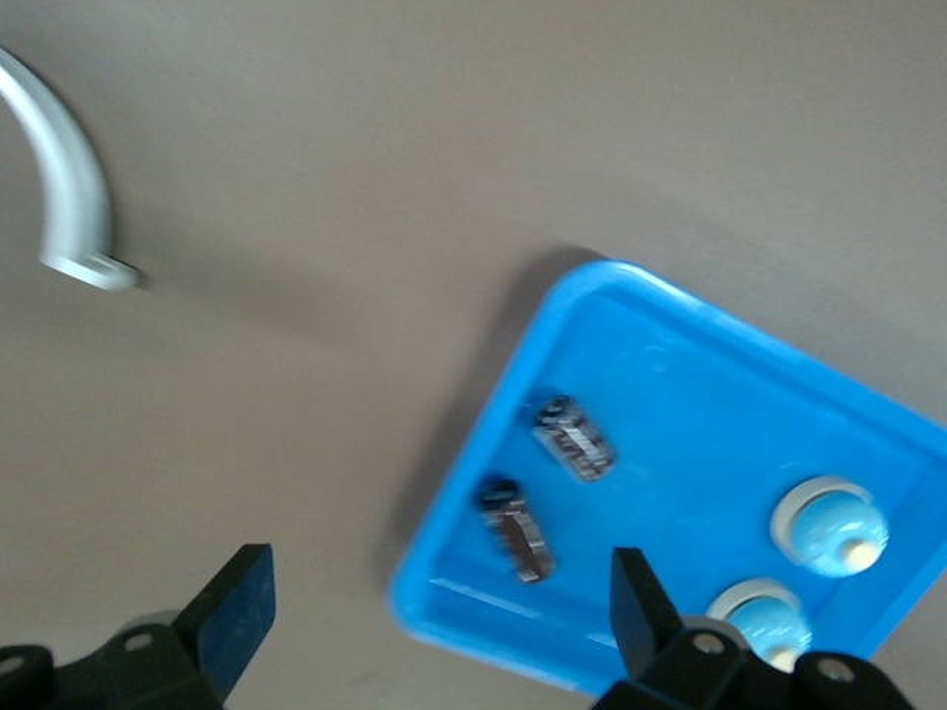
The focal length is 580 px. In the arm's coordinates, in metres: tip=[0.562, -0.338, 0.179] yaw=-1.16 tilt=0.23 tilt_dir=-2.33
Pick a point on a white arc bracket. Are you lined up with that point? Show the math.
White arc bracket: at (77, 232)
Going straight down, the gripper lands at: (432, 377)
Gap right in the image ≈ -0.169 m
Gap up in the image ≈ 0.090 m
Image right, in the arm's axes = (cos(yaw), sin(yaw)) = (cos(-1.16), sin(-1.16)) = (0.399, -0.917)
Image up, in the arm's axes = (-sin(yaw), cos(yaw)) = (0.917, 0.399)
Move = gap right × image right + gap up × image up = -0.169 × (0.399, -0.917) + 0.090 × (0.917, 0.399) = (0.015, 0.191) m
Target = tip + move = (0.562, -0.338) + (0.015, 0.191) = (0.577, -0.147) m
Length of the move = √(0.015² + 0.191²) = 0.192 m
Lined up (within 0.02 m)? 0.192 ≥ 0.02, so no
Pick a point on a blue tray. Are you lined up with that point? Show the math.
Blue tray: at (718, 414)
Going straight down, the gripper lands at: (432, 377)
Gap right in the image ≈ 0.178 m
Gap up in the image ≈ -0.032 m
Image right, in the arm's axes = (cos(yaw), sin(yaw)) = (cos(-1.16), sin(-1.16)) = (0.399, -0.917)
Image up, in the arm's axes = (-sin(yaw), cos(yaw)) = (0.917, 0.399)
Move = gap right × image right + gap up × image up = 0.178 × (0.399, -0.917) + (-0.032) × (0.917, 0.399) = (0.042, -0.176) m
Target = tip + move = (0.562, -0.338) + (0.042, -0.176) = (0.604, -0.514) m
Length of the move = √(0.042² + (-0.176)²) = 0.181 m
Lined up (within 0.02 m)? 0.181 ≥ 0.02, so no
